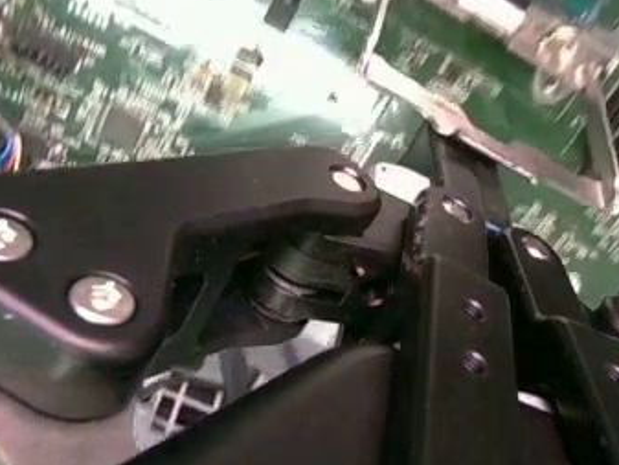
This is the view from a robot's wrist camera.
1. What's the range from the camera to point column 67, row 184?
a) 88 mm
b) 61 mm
a
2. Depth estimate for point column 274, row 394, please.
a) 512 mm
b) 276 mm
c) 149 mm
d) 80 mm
d
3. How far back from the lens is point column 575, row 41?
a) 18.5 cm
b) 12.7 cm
a
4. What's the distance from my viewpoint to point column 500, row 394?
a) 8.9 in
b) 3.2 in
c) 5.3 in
b
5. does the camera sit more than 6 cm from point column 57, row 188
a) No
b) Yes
b
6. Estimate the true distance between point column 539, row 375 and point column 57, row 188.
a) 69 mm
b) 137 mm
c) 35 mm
a
